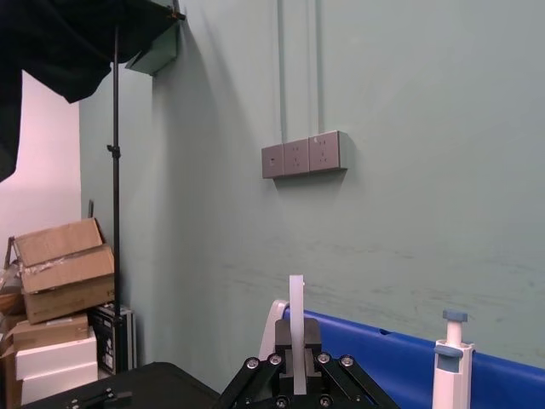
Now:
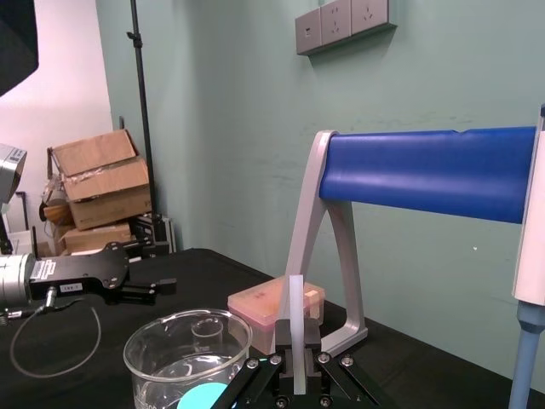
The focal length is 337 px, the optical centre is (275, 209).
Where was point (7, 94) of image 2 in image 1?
out of view
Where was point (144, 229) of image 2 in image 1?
[103, 321]
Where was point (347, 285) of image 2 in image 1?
out of view
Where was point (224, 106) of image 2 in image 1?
[194, 208]
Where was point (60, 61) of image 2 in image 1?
[35, 147]
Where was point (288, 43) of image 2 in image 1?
[255, 164]
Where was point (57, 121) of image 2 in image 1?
[23, 203]
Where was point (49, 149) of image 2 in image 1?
[11, 238]
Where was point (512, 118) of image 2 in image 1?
[443, 259]
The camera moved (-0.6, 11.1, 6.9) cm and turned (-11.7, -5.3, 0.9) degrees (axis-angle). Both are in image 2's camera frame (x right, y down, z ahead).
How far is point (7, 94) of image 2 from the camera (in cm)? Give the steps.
Same point in image 1: out of view, so can't triangulate
Depth by eye ~ 203.6 cm
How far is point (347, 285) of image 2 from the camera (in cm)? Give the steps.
Same point in image 1: out of view, so can't triangulate
Depth by eye ~ 43.0 cm
